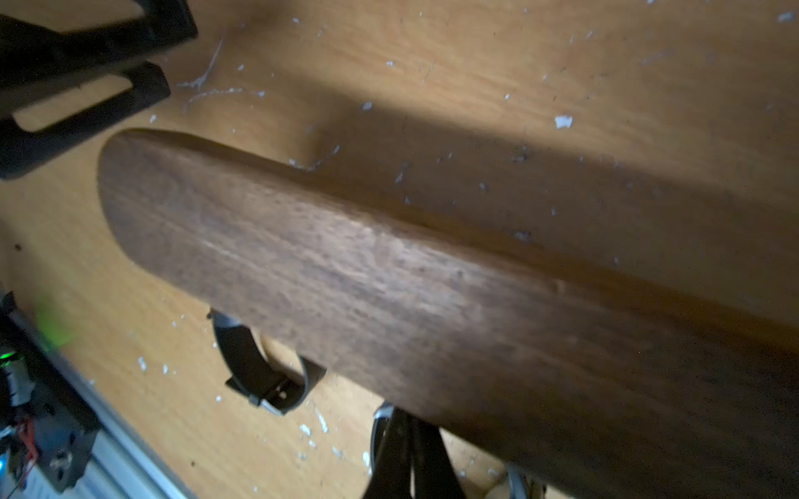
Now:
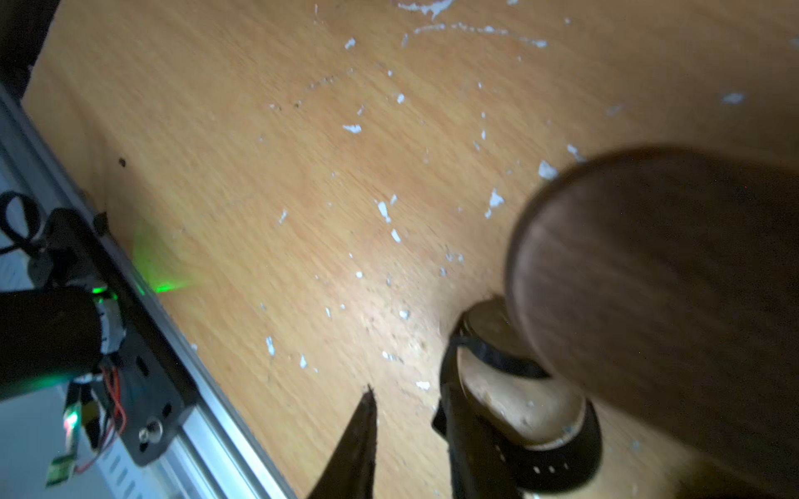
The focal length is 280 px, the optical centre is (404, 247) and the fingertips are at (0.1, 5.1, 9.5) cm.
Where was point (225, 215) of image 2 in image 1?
[96, 269]
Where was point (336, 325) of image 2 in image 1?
[181, 333]
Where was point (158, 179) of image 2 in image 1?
[46, 254]
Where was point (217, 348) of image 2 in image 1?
[107, 378]
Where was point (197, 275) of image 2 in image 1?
[84, 323]
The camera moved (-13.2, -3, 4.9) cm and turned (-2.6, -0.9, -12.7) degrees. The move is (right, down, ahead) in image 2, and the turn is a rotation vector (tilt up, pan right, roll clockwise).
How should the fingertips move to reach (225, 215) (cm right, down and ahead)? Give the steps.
In image 1: (96, 269)
Lens distortion: small
Without the rotation = (96, 269) rotated by (2.6, 0.9, 12.7) degrees = (109, 189)
Parallax in x = 109 - 225 = -116 px
Pixels from centre = 109 - 404 = -295 px
Depth = (focal length * move right - pixels from centre * move ahead) / parallax = (280 * (-13.2) - (-295) * 4.9) / (-116) = (-3696 - (-1445.5)) / (-116) = -2250.5 / (-116) = 19.4 cm
Right of the camera = (x - centre x) * depth / focal length = (225 - 404) * 19.4 / 280 = -12.4 cm
Down from the camera = (y - centre y) * depth / focal length = (215 - 247) * 19.4 / 280 = -2.2 cm
Offset = (right, down, depth) - fingertips = (-12.4, -2.2, 19.4) - (0.1, 5.1, 9.5) = (-12.5, -7.3, 9.9) cm
Is that point where the fingertips would close? no
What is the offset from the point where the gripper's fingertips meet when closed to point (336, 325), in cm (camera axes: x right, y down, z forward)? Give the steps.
In image 1: (181, 333)
Lens distortion: small
Without the rotation = (181, 333) rotated by (2.6, 0.9, 12.7) degrees = (178, 269)
Parallax in x = 178 - 336 = -158 px
Pixels from centre = 178 - 404 = -226 px
Depth = (focal length * move right - pixels from centre * move ahead) / parallax = (280 * (-13.2) - (-226) * 4.9) / (-158) = (-3696 - (-1107.4)) / (-158) = -2588.6 / (-158) = 16.4 cm
Right of the camera ~ -4.0 cm
Down from the camera ~ 4.3 cm
Offset = (right, down, depth) - fingertips = (-4.0, 4.3, 16.4) - (0.1, 5.1, 9.5) = (-4.1, -0.8, 6.9) cm
Is that point where the fingertips would close? no
